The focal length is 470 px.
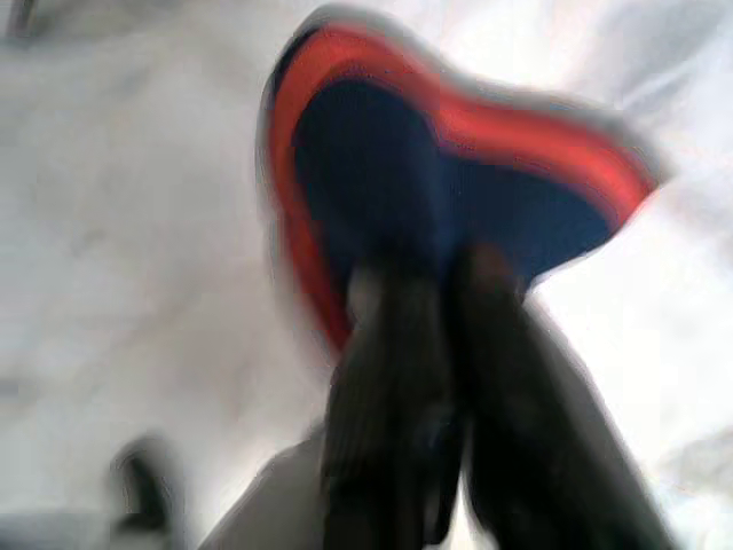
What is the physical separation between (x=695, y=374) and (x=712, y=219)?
17.8 centimetres

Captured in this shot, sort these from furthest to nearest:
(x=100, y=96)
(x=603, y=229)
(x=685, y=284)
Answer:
(x=100, y=96) → (x=685, y=284) → (x=603, y=229)

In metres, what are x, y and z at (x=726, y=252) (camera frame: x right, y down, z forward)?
(0.411, -0.019, 0.523)

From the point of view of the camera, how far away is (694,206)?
52.9 centimetres

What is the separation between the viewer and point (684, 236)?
1.733 feet

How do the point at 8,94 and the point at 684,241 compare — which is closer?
the point at 684,241

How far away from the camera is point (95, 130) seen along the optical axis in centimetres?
80.9

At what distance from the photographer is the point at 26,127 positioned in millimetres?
829

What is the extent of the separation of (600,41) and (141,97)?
28.47 inches

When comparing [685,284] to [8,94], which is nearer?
[685,284]

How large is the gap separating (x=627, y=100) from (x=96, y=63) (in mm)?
858

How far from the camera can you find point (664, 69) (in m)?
0.557

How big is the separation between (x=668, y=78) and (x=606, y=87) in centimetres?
7.1

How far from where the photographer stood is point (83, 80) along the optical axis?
0.820 m

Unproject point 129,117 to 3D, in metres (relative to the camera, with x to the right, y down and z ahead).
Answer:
(-0.415, -0.265, 0.800)

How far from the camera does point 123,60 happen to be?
2.664ft

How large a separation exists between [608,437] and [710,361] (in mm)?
589

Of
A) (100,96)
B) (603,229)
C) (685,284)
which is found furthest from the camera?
(100,96)

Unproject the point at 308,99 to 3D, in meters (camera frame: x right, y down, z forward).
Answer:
(-0.014, -0.039, 0.106)

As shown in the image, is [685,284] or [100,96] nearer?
[685,284]

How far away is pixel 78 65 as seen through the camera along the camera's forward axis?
823mm

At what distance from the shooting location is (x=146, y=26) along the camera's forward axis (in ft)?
2.656

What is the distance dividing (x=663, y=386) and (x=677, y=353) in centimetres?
4.1
